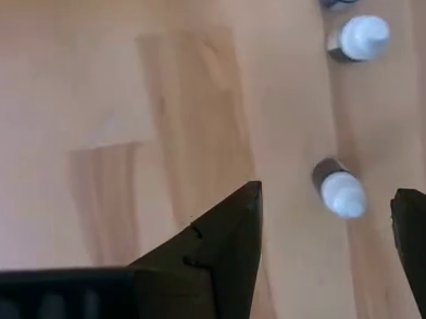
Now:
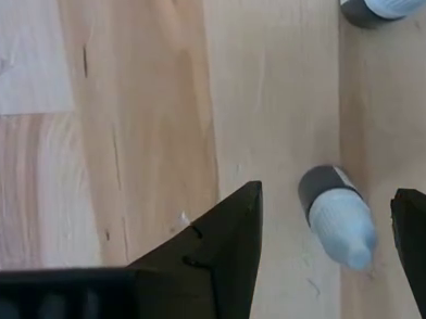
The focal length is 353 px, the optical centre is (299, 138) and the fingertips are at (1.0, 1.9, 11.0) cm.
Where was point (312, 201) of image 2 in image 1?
[321, 183]
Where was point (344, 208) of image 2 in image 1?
[343, 184]
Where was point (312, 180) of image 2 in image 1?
[320, 169]
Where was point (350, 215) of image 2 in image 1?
[348, 188]
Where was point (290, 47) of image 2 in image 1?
[297, 80]
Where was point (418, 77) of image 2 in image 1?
[386, 91]
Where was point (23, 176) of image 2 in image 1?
[124, 186]
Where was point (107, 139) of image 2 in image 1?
[178, 155]
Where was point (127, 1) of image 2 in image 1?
[187, 63]
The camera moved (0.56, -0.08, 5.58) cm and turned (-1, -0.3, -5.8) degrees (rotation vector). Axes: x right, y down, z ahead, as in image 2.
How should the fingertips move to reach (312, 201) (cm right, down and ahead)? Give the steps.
Match in image 1: (321, 183)
Lens distortion: small
Corrected for the turn = (321, 183) rotated by (1, 0.3, 5.8) degrees = (318, 179)
Parallax in y = 179 − 201 = -22 px
Pixels from centre = 179 − 138 = 41 px
Depth = (focal length × move down − pixels from centre × move ahead) / parallax = (353 × (-0.08) − 41 × 5.58) / (-22) = (-28.24 − 228.78) / (-22) = -257.02 / (-22) = 11.7 cm
Right of the camera = (x − centre x) × depth / focal length = (312 − 299) × 11.7 / 353 = 0.4 cm
Down from the camera = (y − centre y) × depth / focal length = (201 − 138) × 11.7 / 353 = 2.1 cm
From the fingertips = (right, down, depth) − fingertips = (0.4, 2.1, 11.7) − (1.0, 1.9, 11.0) = (-0.6, 0.2, 0.7) cm
Is that point where the fingertips would close? maybe
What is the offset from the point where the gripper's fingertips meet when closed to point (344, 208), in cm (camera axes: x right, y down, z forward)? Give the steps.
Match in image 1: (343, 184)
Lens distortion: small
Corrected for the turn = (343, 184) rotated by (1, 0.3, 5.8) degrees = (340, 182)
Parallax in y = 182 − 208 = -26 px
Pixels from centre = 182 − 138 = 44 px
Depth = (focal length × move down − pixels from centre × move ahead) / parallax = (353 × (-0.08) − 44 × 5.58) / (-26) = (-28.24 − 245.52) / (-26) = -273.76 / (-26) = 10.5 cm
Right of the camera = (x − centre x) × depth / focal length = (344 − 299) × 10.5 / 353 = 1.3 cm
Down from the camera = (y − centre y) × depth / focal length = (208 − 138) × 10.5 / 353 = 2.1 cm
From the fingertips = (right, down, depth) − fingertips = (1.3, 2.1, 10.5) − (1.0, 1.9, 11.0) = (0.3, 0.2, -0.5) cm
Is that point where the fingertips would close? yes
